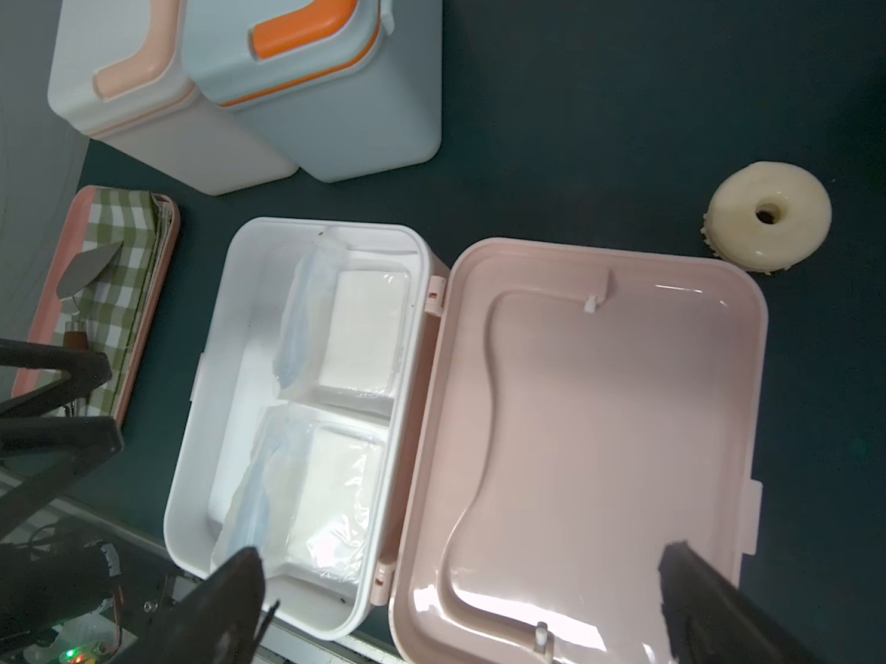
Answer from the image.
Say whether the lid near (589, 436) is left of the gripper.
Nope

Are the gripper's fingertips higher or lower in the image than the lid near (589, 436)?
The gripper's fingertips are lower in the image.

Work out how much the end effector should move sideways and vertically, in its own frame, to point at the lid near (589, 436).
Move 73 millimetres to the right and 52 millimetres down.

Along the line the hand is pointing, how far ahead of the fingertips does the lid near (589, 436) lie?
Looks like 114 millimetres.

